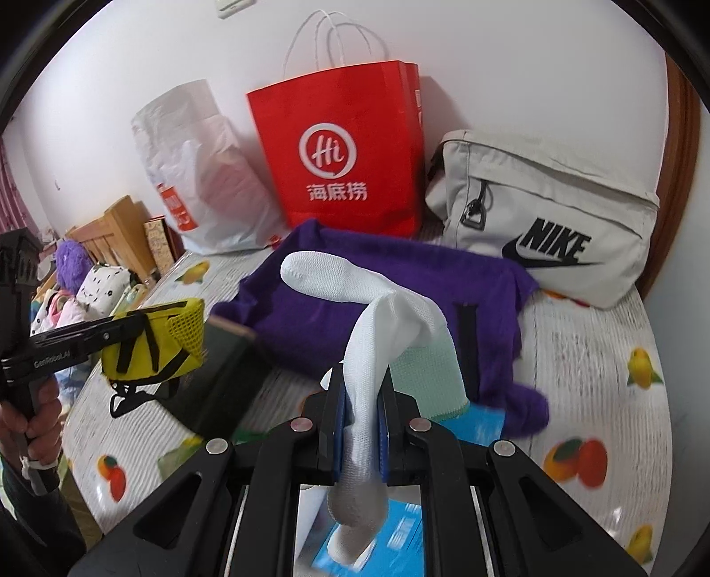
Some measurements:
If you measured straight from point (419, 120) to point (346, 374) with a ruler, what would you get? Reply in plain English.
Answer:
About 38.3 cm, straight-line.
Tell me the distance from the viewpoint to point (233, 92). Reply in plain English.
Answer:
I'd say 38.2 cm.
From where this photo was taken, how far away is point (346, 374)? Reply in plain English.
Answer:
I'd estimate 10.3 cm.
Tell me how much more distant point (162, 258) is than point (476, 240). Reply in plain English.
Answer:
44.4 cm farther.
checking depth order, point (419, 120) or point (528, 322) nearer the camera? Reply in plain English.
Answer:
Point (528, 322) is closer.
